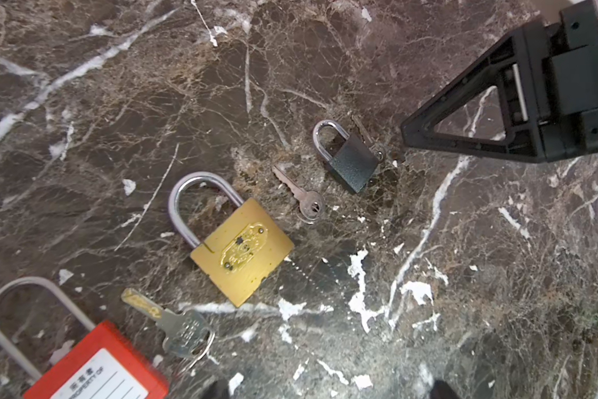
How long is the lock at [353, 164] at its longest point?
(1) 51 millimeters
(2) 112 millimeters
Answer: 1
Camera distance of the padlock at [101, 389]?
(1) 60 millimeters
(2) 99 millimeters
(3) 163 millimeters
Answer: 3
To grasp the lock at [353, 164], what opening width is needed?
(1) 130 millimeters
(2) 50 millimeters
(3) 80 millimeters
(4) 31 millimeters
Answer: 4
